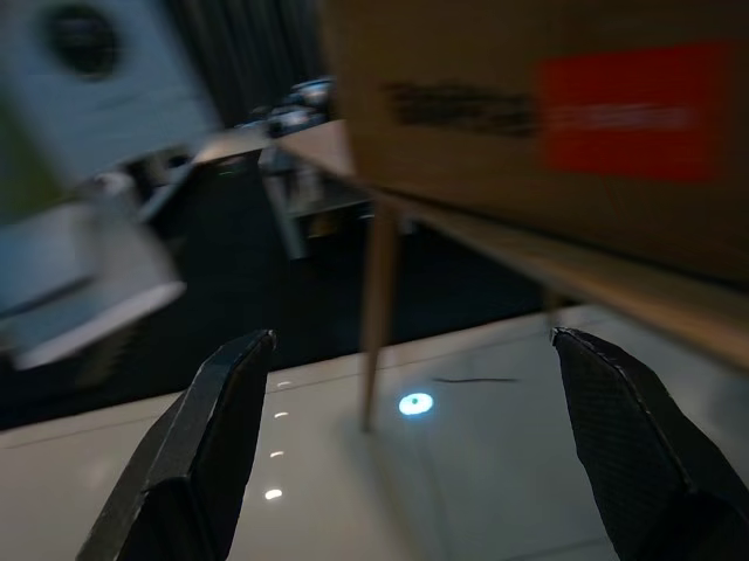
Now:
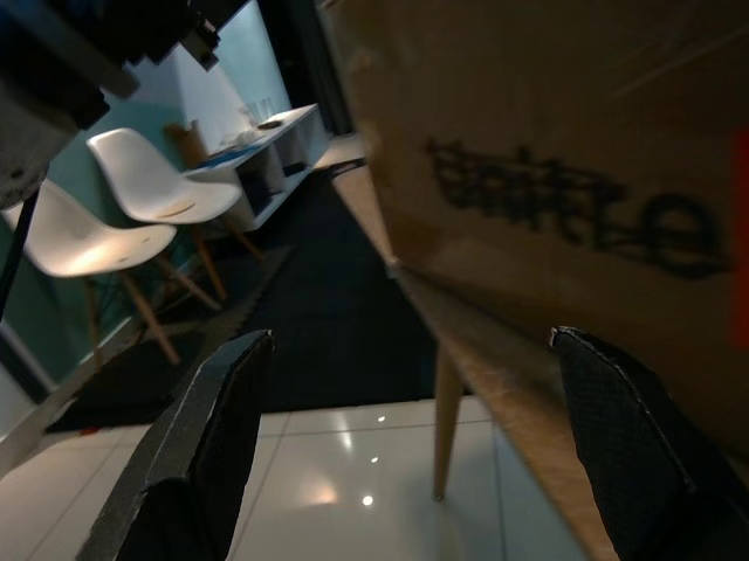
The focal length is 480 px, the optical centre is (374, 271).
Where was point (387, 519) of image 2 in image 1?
[324, 453]
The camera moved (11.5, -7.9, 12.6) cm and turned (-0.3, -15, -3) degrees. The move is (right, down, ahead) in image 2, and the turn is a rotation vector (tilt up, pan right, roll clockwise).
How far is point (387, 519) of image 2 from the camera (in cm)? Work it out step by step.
In image 1: (324, 453)
Lens distortion: small
With the camera's turn undone = (324, 453) rotated by (0.3, 15, 3) degrees = (441, 451)
Disparity in y = 451 - 519 = -68 px
Pixels from centre = 451 - 271 = 180 px
Depth = (focal length × move down - pixels from centre × move ahead) / disparity = (480 × (-7.9) - 180 × 12.6) / (-68) = (-3792 - 2268) / (-68) = -6060 / (-68) = 89.1 cm
